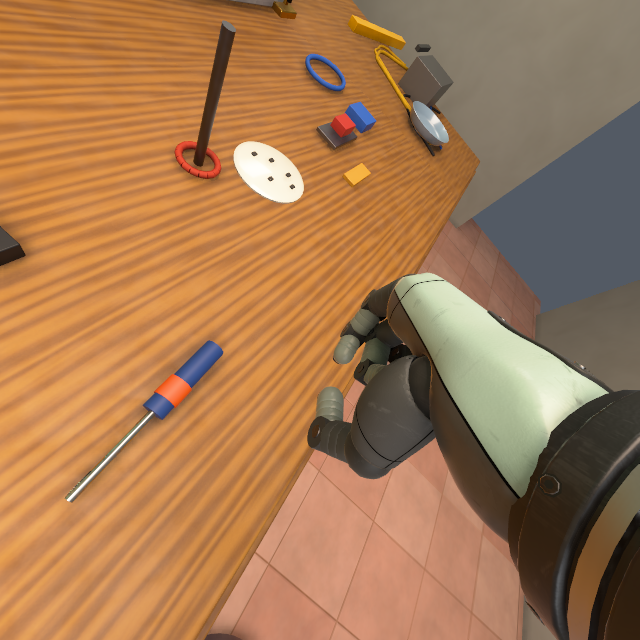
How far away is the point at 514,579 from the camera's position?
1.600 m

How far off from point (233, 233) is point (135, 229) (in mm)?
166

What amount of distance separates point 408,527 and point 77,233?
5.525 feet

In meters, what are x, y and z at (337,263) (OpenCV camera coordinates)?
(0.043, -0.139, 0.689)

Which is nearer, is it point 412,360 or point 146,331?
point 412,360

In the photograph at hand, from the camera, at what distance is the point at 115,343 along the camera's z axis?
1.278 feet

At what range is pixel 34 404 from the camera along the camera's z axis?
0.326 meters

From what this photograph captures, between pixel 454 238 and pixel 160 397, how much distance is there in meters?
3.121

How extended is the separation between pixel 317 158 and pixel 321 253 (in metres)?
0.338

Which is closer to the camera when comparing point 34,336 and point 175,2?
point 34,336

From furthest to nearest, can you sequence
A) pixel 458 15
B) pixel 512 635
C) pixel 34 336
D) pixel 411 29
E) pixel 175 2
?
pixel 411 29 → pixel 458 15 → pixel 512 635 → pixel 175 2 → pixel 34 336

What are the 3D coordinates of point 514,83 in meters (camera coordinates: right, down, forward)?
(1.492, -1.814, 2.155)

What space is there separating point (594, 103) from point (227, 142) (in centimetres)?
282.2

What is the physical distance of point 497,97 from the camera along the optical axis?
2247 mm

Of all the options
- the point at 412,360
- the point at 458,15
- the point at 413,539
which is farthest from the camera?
the point at 458,15

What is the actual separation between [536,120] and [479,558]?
10.061 feet

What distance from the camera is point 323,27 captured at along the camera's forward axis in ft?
3.931

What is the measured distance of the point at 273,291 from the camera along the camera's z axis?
1.836 feet

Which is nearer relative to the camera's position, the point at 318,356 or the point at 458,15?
the point at 318,356

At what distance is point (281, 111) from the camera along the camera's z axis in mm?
805

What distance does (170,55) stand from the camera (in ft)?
2.150

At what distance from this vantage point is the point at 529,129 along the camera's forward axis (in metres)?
2.265

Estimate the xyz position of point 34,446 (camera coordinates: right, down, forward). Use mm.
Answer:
(-319, 141, 314)
